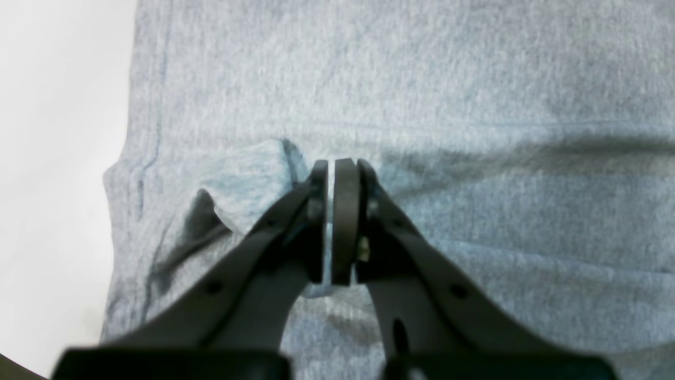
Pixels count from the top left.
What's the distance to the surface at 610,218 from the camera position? 16.1 centimetres
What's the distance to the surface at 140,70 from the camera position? 16.7 centimetres
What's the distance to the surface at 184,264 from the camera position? 15.0 centimetres
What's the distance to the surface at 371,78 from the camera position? 16.4 centimetres
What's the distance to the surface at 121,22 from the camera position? 16.8 centimetres
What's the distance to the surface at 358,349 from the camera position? 16.1 centimetres
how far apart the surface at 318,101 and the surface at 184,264 11.4 centimetres
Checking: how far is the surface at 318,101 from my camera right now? 16.4 centimetres
